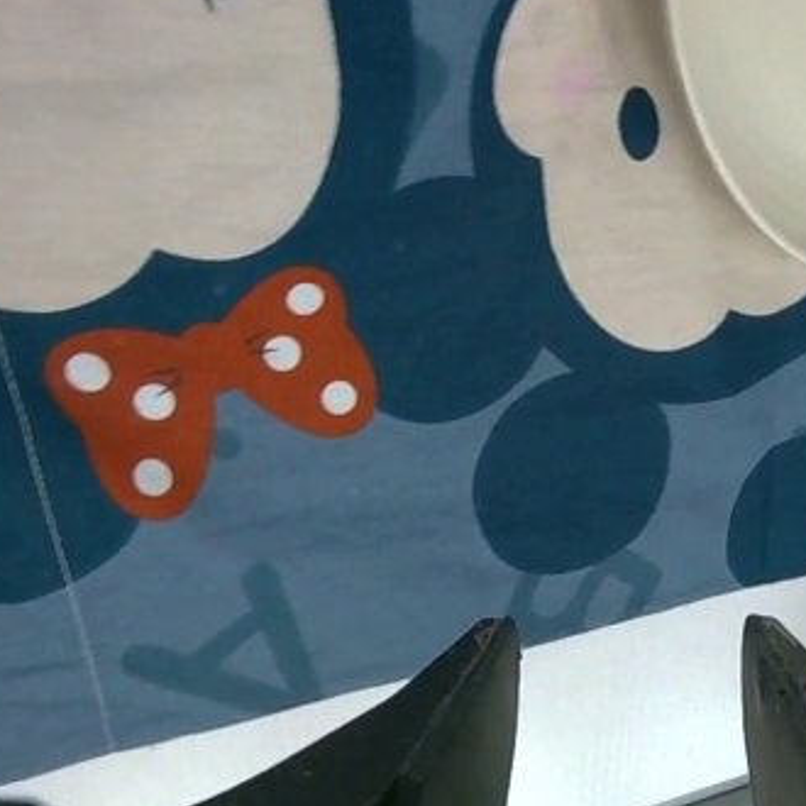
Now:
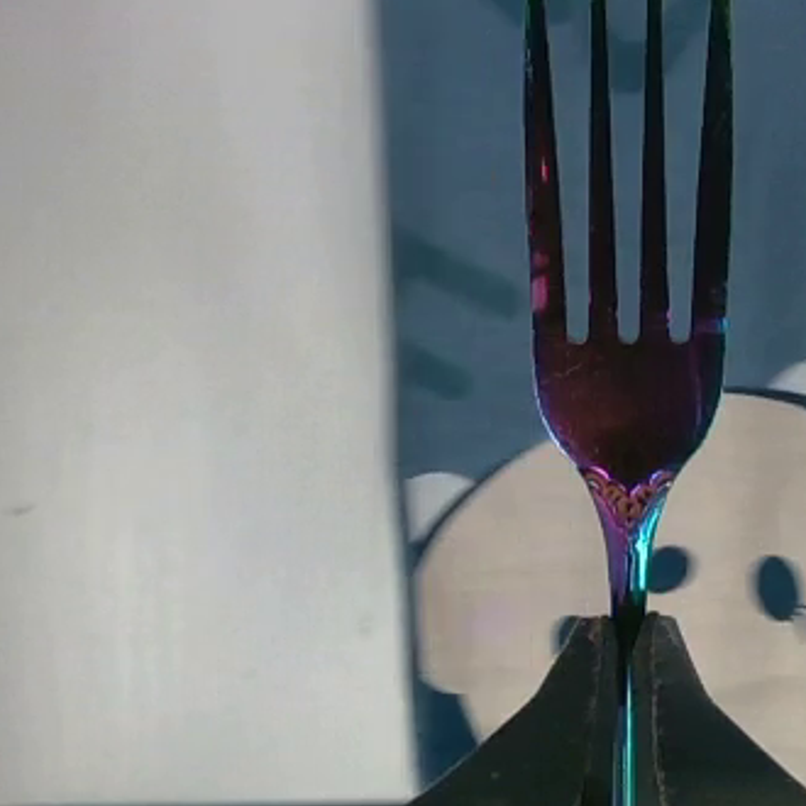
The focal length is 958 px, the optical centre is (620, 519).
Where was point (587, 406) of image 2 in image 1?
out of view
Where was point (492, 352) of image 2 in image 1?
out of view
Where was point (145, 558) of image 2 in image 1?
out of view
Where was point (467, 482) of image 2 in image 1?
out of view
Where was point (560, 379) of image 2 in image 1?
out of view
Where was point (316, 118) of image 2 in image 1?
out of view
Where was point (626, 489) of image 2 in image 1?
out of view
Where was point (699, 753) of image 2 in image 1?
on the gripper
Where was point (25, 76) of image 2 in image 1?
out of view
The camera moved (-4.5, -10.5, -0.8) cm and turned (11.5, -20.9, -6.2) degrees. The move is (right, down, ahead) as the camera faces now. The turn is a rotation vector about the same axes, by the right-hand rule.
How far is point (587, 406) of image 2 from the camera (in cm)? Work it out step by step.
Same point in image 1: out of view, so can't triangulate
Depth ≈ 12.6 cm
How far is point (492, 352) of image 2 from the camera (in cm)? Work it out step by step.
Same point in image 1: out of view, so can't triangulate
Depth ≈ 22.7 cm
